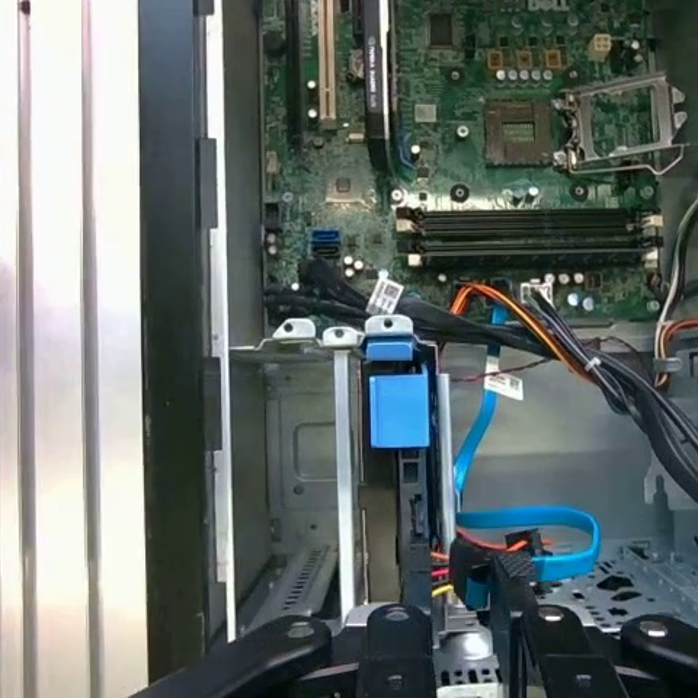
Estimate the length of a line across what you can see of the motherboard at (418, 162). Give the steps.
Physical span: about 24.0 cm
Edge pixels: (265, 162), (663, 162)
Span in the image = 663 - 265 = 398 px
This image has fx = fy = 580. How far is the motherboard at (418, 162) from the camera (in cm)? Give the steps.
Distance = focal length * physical span / span in the image = 580 * 24.0 / 398 = 35.0 cm
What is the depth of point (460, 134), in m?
0.355
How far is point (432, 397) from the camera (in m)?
0.218
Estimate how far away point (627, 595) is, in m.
0.302
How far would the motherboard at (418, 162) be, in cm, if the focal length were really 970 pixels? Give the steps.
Distance = focal length * physical span / span in the image = 970 * 24.0 / 398 = 58.5 cm
